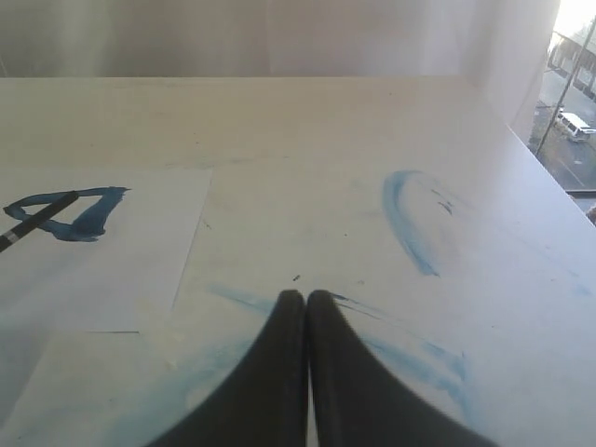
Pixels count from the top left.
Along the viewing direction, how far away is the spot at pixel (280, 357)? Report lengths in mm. 85 mm
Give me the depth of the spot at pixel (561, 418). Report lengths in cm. 25.8 cm
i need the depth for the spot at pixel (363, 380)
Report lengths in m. 0.076 m
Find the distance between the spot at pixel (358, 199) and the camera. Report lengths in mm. 436 mm
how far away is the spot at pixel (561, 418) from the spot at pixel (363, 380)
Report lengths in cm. 24.5 cm
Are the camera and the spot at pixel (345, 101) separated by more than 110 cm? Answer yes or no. no
